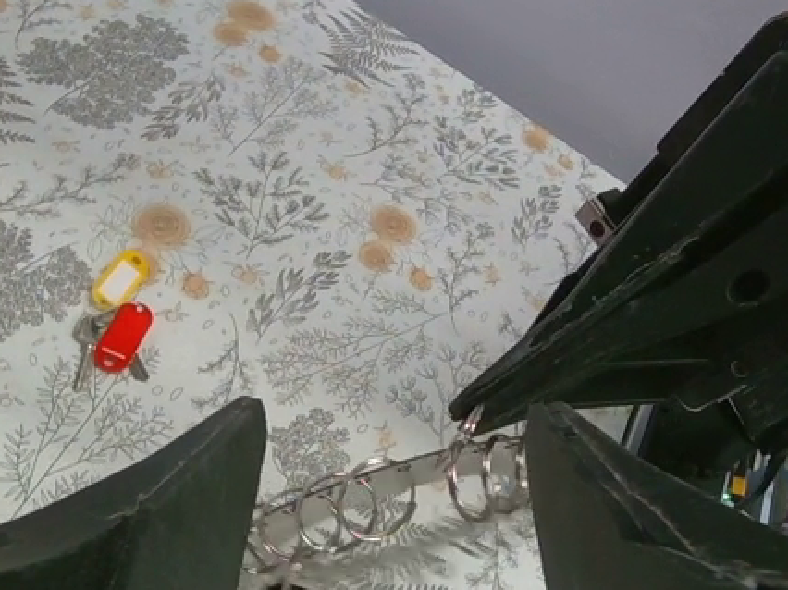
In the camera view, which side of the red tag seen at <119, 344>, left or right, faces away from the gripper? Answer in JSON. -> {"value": "left"}
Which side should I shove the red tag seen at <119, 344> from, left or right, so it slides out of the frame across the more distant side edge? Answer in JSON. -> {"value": "left"}
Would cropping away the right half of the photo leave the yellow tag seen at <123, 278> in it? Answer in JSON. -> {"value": "yes"}
